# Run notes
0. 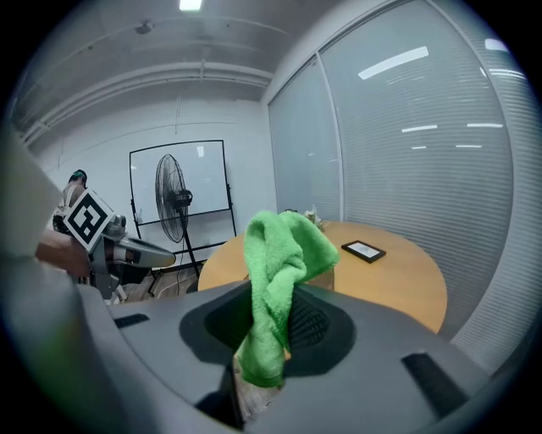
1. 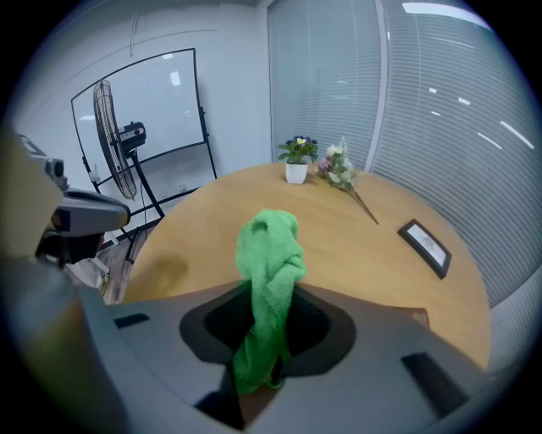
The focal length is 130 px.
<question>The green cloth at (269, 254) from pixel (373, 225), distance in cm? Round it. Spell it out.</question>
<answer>Twenty-nine centimetres.</answer>
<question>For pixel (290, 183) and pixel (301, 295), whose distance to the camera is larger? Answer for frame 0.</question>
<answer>Pixel (290, 183).</answer>
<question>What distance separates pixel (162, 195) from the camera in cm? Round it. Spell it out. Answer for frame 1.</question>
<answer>One hundred fifteen centimetres.</answer>
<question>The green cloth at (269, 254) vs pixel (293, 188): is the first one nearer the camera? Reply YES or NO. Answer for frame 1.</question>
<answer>YES.</answer>
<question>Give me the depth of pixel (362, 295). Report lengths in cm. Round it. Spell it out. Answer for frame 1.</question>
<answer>Fifteen centimetres.</answer>
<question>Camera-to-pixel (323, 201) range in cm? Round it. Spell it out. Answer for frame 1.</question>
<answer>Thirty-three centimetres.</answer>
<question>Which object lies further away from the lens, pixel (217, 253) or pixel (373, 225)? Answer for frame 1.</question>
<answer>Pixel (373, 225).</answer>
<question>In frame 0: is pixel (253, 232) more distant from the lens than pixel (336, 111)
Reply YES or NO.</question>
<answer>NO.</answer>
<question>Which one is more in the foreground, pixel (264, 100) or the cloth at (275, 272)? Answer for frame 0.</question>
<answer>The cloth at (275, 272).</answer>
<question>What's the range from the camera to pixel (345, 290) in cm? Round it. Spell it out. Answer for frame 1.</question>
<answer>Fifteen centimetres.</answer>
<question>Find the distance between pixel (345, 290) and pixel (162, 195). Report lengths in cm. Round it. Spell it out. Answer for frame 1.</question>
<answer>One hundred seventy centimetres.</answer>
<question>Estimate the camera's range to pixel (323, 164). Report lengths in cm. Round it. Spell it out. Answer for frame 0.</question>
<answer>One hundred three centimetres.</answer>
